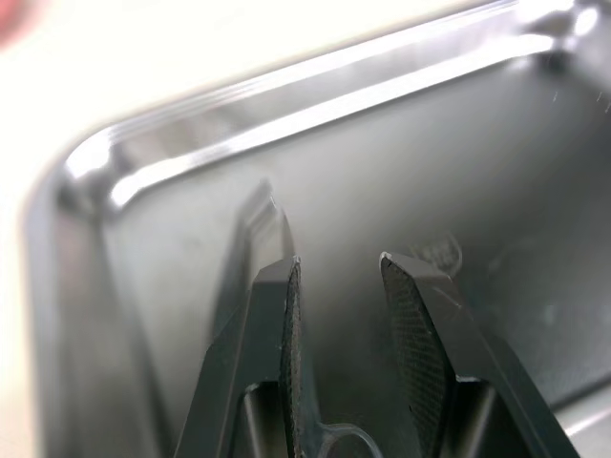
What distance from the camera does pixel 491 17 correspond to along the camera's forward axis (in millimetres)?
242

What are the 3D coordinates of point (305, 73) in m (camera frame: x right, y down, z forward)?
(-0.001, -0.091, 0.218)

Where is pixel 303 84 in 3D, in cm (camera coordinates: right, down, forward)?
(-0.2, -8.2, 21.4)

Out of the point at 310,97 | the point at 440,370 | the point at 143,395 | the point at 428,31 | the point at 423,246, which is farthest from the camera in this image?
the point at 428,31

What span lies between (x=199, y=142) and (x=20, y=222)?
0.09 metres

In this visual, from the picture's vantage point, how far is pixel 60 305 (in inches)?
6.02

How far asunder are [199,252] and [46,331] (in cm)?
6.7

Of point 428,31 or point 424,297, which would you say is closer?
point 424,297

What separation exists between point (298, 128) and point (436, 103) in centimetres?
8.1

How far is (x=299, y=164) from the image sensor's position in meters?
0.19

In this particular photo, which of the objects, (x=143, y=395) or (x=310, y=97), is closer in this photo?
(x=143, y=395)

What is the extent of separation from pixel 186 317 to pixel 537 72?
0.23 m

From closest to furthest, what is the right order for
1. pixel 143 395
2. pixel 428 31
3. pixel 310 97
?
pixel 143 395
pixel 310 97
pixel 428 31

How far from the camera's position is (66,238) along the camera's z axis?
171 mm

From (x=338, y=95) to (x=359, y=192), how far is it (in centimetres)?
5.8

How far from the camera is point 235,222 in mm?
179

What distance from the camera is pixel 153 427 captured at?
128mm

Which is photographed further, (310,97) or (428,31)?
(428,31)

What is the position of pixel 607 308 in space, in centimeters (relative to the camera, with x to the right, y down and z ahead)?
(11.9, 3.2, 14.6)

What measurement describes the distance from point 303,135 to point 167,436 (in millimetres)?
148

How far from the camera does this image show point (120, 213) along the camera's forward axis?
0.18 meters

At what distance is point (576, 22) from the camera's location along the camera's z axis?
0.778 ft

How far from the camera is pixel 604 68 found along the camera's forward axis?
0.21 m
